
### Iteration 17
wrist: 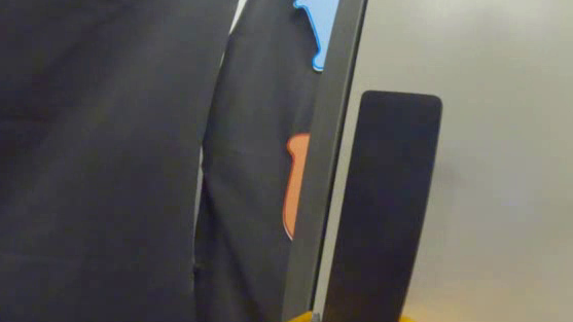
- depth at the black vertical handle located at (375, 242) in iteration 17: 10 cm.

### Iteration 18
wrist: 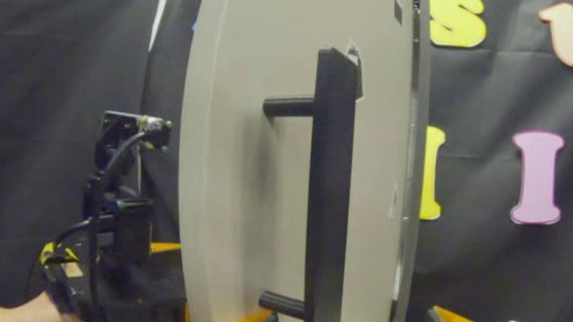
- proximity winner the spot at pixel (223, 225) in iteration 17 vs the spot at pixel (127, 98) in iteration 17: The spot at pixel (127, 98) in iteration 17.
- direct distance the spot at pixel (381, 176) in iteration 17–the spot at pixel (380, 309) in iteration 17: 5 cm.

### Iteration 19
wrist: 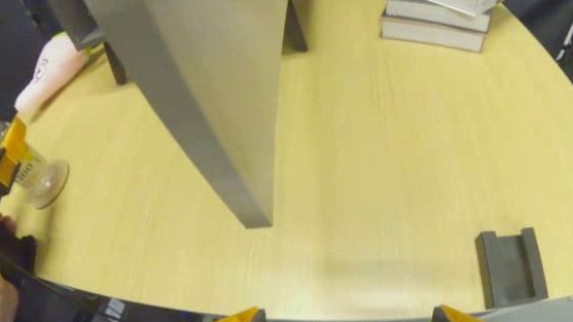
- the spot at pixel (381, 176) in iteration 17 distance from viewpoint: 11 cm.

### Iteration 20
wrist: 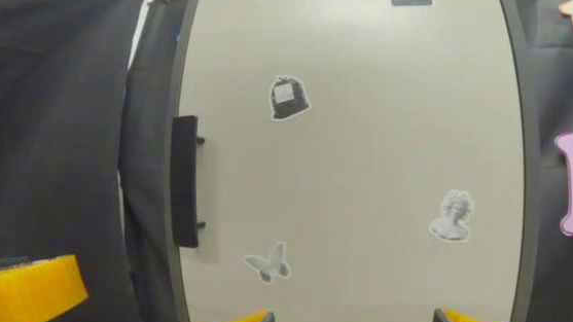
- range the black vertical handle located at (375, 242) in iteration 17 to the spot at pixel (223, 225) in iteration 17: 65 cm.
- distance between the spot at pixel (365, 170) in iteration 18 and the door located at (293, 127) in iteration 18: 12 cm.
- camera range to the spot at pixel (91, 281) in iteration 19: 31 cm.
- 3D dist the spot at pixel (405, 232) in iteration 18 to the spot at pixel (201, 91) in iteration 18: 37 cm.
